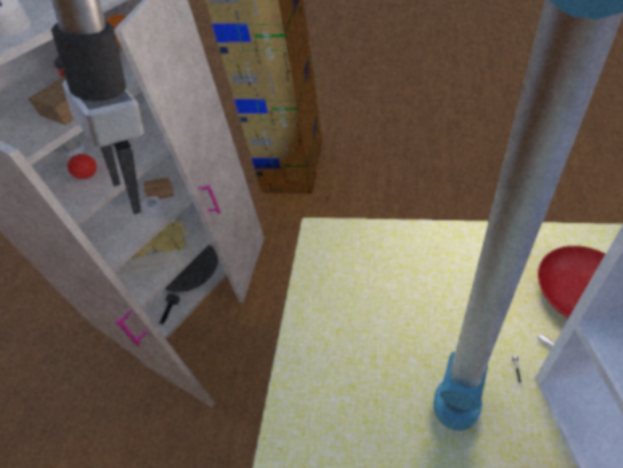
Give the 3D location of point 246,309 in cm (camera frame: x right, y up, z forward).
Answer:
(-22.6, -26.5, 170.0)

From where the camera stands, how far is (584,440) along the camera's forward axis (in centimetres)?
69.9

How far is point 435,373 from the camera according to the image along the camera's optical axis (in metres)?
0.813

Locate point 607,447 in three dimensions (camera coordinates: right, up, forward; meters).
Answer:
(0.450, -0.324, 0.688)

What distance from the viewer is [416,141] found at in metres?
2.156

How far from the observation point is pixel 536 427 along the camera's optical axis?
28.96 inches

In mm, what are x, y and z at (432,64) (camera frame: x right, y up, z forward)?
(687, 962, 2549)

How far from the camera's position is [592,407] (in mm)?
725

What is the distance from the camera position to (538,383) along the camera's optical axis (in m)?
0.769

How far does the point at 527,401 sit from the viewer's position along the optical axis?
761 millimetres

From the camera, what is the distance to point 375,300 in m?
0.921

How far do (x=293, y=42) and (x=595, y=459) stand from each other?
1.428 m

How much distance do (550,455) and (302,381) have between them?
41.2cm

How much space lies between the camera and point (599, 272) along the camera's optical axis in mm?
526
